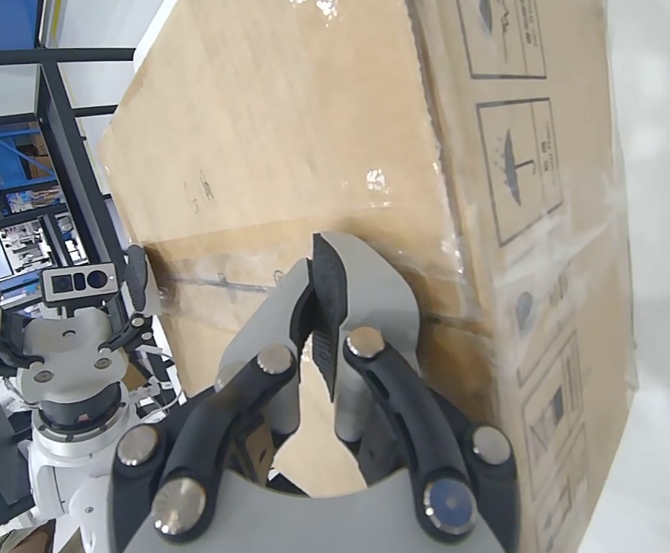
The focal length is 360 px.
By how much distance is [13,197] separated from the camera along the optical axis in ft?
7.131

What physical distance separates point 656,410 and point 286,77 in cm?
27.0

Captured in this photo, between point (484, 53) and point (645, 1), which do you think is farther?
point (645, 1)

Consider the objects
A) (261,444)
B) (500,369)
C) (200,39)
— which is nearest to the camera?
(261,444)

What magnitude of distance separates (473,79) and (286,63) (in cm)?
5.8

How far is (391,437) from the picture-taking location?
0.075 m

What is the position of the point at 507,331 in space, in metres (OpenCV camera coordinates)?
(0.047, 0.015, 0.103)

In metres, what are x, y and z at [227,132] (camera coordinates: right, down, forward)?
(-0.047, -0.060, 0.149)

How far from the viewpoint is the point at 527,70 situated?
0.343 feet

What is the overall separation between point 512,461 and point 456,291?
0.042 meters

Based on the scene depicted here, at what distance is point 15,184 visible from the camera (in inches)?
86.28

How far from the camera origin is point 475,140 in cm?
8.8

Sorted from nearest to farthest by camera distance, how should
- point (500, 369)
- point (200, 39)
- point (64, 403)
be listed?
point (500, 369), point (200, 39), point (64, 403)

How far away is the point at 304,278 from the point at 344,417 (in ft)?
0.134

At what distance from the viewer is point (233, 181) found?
0.160m

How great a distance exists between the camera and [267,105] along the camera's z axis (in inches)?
4.79

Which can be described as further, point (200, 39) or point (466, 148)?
point (200, 39)

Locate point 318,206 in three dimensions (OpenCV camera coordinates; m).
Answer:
(-0.006, -0.024, 0.123)

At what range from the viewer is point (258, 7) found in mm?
106

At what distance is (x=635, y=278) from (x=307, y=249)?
0.185m

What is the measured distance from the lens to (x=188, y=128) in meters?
0.175

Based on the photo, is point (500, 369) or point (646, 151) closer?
point (500, 369)
